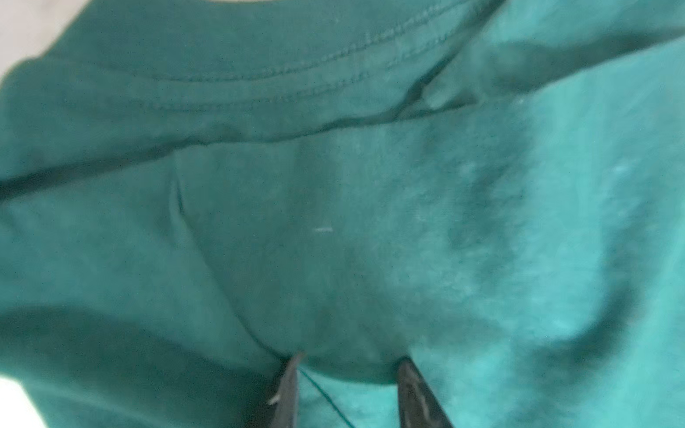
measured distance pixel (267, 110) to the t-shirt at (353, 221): 4.3 cm.
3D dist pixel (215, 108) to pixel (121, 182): 3.5 cm.
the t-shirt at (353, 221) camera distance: 9.6 cm.
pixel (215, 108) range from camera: 9.3 cm.
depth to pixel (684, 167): 8.9 cm.
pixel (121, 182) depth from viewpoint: 9.0 cm.
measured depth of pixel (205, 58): 9.2 cm.
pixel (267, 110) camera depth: 9.4 cm.
